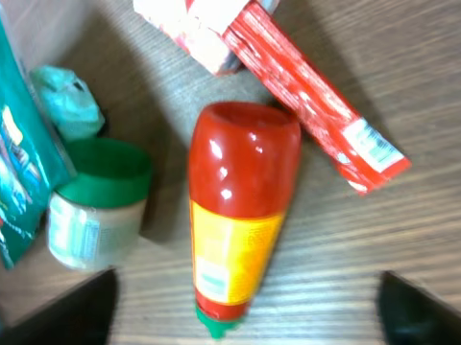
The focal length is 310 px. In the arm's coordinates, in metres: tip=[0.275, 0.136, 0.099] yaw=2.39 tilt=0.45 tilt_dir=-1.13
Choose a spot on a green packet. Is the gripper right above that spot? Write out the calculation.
Green packet: at (18, 166)
Spot straight below the gripper: (323, 182)
Offset right in the picture ≈ -0.194 m
Offset up in the picture ≈ 0.005 m
Picture right, in the arm's axes = (cos(yaw), sin(yaw)) = (cos(2.39), sin(2.39)) = (-0.731, 0.683)
Picture up, in the arm's axes = (-sin(yaw), cos(yaw)) = (-0.683, -0.731)
Move = offset right × picture right + offset up × picture up = -0.194 × (-0.731, 0.683) + 0.005 × (-0.683, -0.731) = (0.138, -0.136) m
Target = tip + move = (0.275, 0.136) + (0.138, -0.136) = (0.413, 0.000) m
Length of the move = √(0.138² + (-0.136)²) = 0.194 m
Lined up (within 0.02 m)? 0.194 ≥ 0.02, so no
